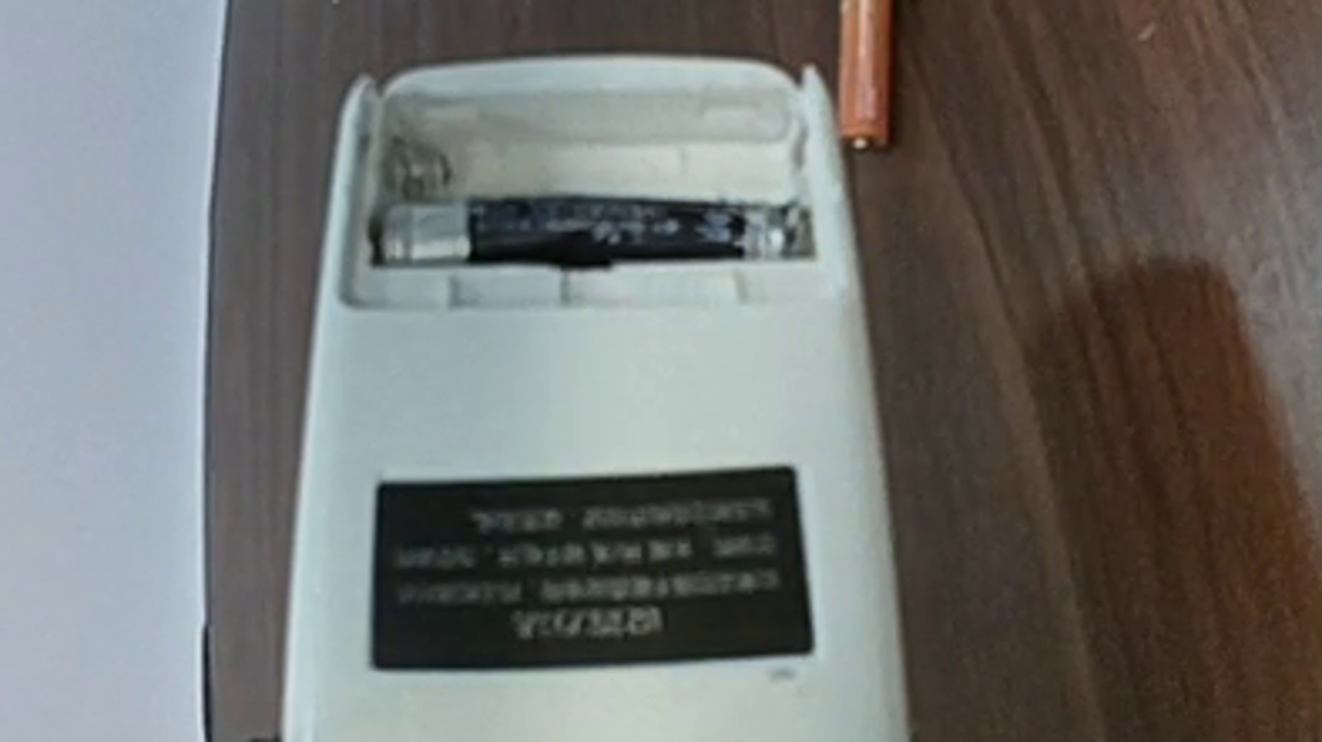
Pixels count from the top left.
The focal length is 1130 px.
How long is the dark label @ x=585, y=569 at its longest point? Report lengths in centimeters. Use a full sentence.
Taking its longest dimension, the dark label @ x=585, y=569 measures about 3.6 centimetres.
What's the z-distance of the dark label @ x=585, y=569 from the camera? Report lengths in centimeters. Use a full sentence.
In this image, the depth of the dark label @ x=585, y=569 is roughly 9.1 centimetres.
